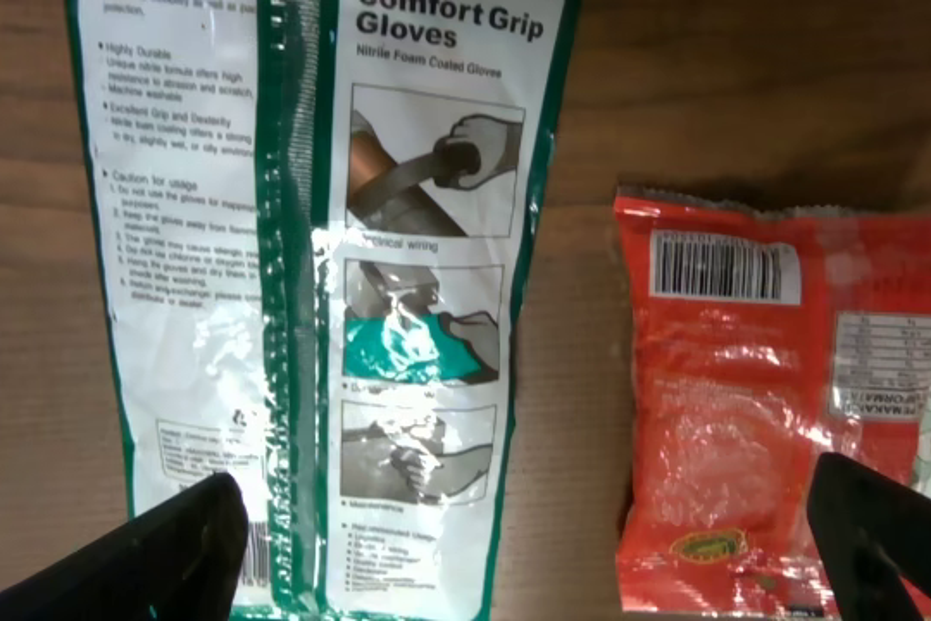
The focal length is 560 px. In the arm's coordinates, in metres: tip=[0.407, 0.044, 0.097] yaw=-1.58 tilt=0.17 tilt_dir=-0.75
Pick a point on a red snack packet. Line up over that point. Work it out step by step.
Red snack packet: at (797, 304)
Going straight down, the gripper lands at: (483, 337)
Error right in the image ~ 0.091 m
Error up in the image ~ 0.014 m
Image right, in the arm's axes = (cos(yaw), sin(yaw)) = (cos(-1.58), sin(-1.58)) = (-0.009, -1.000)
Image up, in the arm's axes = (-sin(yaw), cos(yaw)) = (1.000, -0.009)
Move = error right * image right + error up * image up = 0.091 * (-0.009, -1.000) + 0.014 * (1.000, -0.009) = (0.013, -0.091) m
New position = tip + move = (0.407, 0.044) + (0.013, -0.091) = (0.420, -0.047) m
Distance to move = sqrt(0.013**2 + (-0.091)**2) = 0.092 m
Lined up before the move (within 0.02 m)? 0.092 >= 0.02, so no
